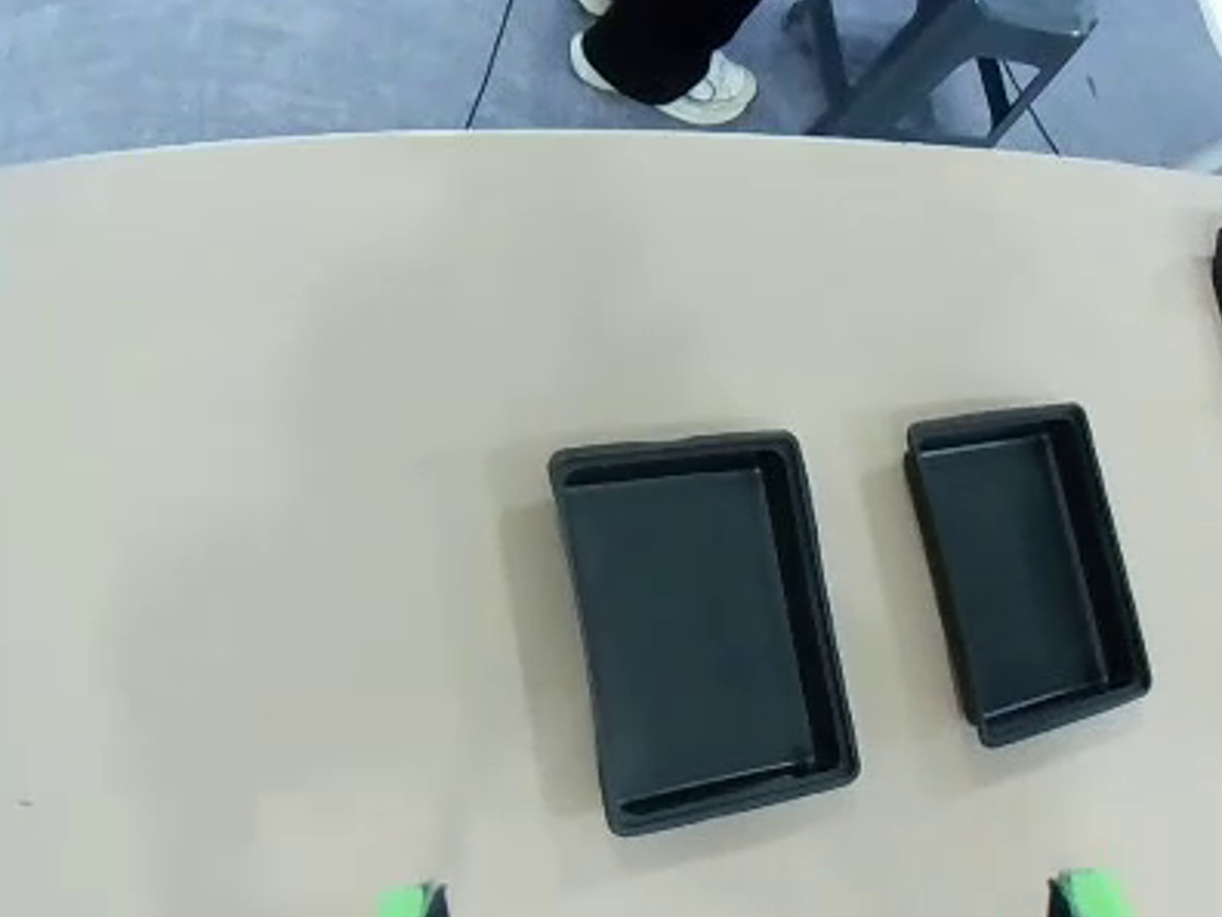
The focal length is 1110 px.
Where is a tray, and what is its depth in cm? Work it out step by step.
Position in the image: (692, 538)
Endpoints: (669, 443), (736, 811)
Span in the image = sqrt((736 - 669)^2 + (811 - 443)^2) = 374 px
True span: about 18.9 cm
Depth = focal length * true span / span in the image = 1110 * 18.9 / 374 = 56.1 cm
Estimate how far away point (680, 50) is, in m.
1.471
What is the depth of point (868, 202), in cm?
67.1
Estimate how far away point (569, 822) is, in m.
0.542
